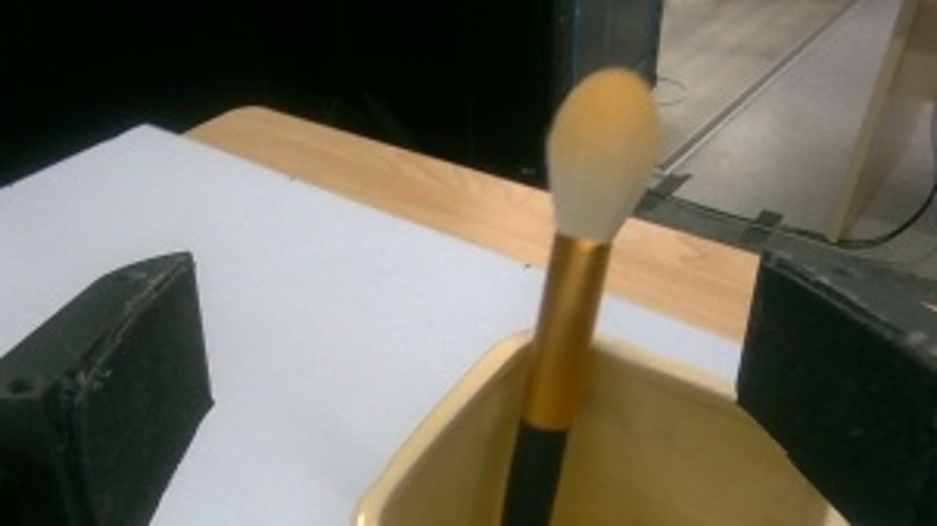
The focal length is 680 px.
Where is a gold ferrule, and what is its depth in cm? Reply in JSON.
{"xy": [580, 256], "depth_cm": 15.1}
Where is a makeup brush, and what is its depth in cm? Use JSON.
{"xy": [602, 144], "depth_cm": 14.2}
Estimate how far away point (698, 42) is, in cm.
239.2
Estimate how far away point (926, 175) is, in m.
1.589
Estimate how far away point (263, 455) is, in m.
0.294
